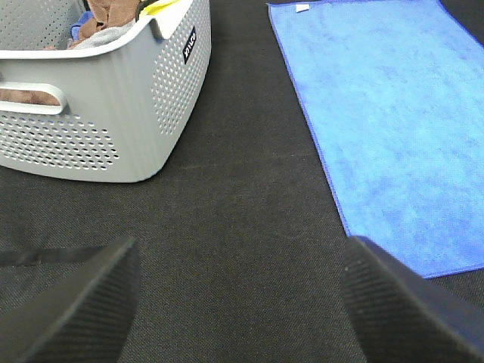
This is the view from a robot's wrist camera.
Ignoring left-right and up-down, how far ahead of the fingers along the gripper's pointing direction is the basket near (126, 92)?
(1) 47.9 cm
(2) 24.8 cm
(3) 92.7 cm
(4) 179.3 cm
Answer: (2)
Check whether the basket lies right of the TCP.
(1) Yes
(2) No
Answer: (2)
